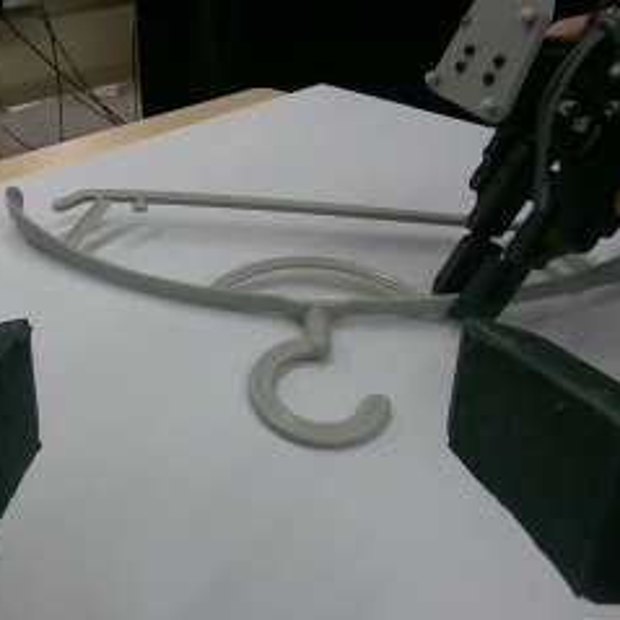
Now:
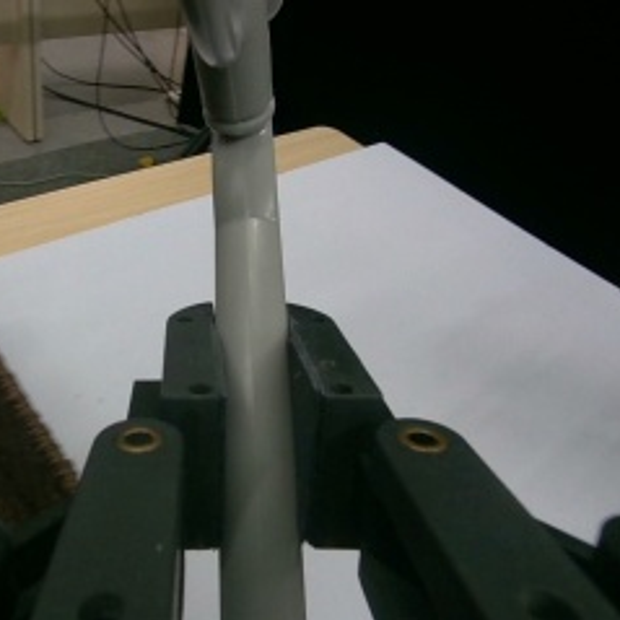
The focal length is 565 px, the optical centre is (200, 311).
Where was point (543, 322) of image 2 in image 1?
hidden
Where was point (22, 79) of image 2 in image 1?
out of view
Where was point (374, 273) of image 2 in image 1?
[306, 191]
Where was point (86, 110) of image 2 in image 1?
hidden
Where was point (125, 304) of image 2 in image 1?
out of view
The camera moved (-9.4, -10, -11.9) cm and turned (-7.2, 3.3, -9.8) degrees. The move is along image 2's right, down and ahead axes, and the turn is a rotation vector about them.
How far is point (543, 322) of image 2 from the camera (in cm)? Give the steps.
Same point in image 1: hidden, so can't triangulate
Depth ~ 54.4 cm
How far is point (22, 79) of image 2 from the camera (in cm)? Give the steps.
Same point in image 1: out of view, so can't triangulate
Depth ~ 174.8 cm
